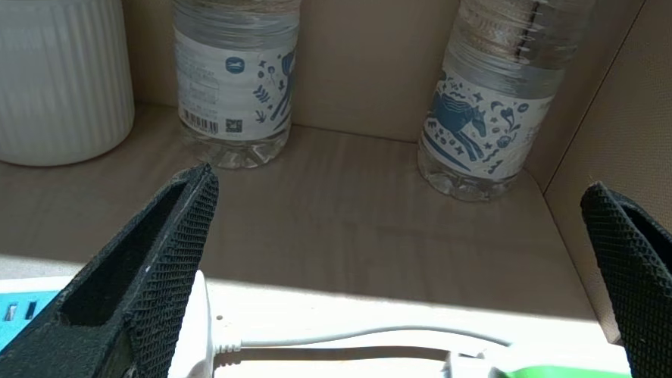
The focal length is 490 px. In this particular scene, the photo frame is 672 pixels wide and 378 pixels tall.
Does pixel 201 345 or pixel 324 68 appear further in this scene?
pixel 324 68

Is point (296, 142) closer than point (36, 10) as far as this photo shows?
No

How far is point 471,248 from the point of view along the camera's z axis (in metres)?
0.325

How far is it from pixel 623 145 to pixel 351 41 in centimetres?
19.4

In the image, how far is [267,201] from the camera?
1.074 feet

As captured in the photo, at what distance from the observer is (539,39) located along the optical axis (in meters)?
0.277

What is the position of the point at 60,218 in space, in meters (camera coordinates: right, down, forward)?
(-0.165, 0.018, 0.301)

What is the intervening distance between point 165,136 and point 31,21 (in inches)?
4.34

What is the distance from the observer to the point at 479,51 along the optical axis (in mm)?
296

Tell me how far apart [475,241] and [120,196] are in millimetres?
233

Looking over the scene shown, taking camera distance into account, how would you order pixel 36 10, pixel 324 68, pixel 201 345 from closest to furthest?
pixel 201 345, pixel 36 10, pixel 324 68

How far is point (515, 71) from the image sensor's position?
28.7 cm

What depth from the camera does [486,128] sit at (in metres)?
0.312

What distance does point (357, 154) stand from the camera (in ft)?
1.217

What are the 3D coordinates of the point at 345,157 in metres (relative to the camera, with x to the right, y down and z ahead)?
(0.007, -0.023, 0.367)

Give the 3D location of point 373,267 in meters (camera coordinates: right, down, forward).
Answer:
(0.024, 0.050, 0.305)

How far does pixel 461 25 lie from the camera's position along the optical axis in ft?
1.007

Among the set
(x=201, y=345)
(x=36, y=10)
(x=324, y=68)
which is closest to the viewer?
(x=201, y=345)

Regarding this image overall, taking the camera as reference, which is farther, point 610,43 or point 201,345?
point 610,43

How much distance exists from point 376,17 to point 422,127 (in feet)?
0.317

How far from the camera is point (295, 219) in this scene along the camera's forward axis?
32.2 cm

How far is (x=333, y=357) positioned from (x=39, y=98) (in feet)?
0.757

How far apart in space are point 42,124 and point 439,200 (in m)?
0.264
